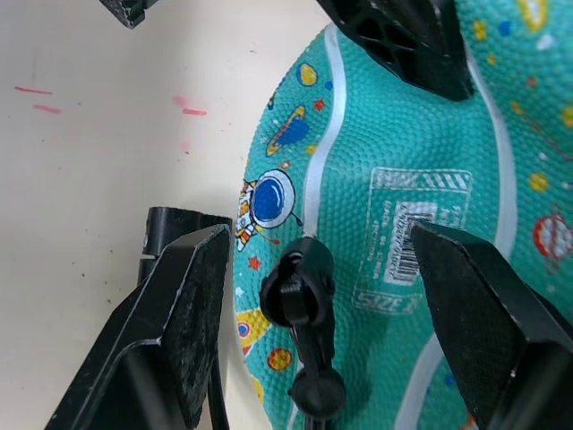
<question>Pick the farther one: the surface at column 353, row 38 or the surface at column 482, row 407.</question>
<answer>the surface at column 353, row 38</answer>
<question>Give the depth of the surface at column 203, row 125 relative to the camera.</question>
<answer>It's roughly 0.208 metres from the lens.</answer>
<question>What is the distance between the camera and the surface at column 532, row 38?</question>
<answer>That's 0.079 metres.</answer>
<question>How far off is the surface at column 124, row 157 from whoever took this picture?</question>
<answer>0.202 metres or so.</answer>
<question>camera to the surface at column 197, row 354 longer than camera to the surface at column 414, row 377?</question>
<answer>no</answer>
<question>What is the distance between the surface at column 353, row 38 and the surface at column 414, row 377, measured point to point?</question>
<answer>Close to 0.105 metres.</answer>
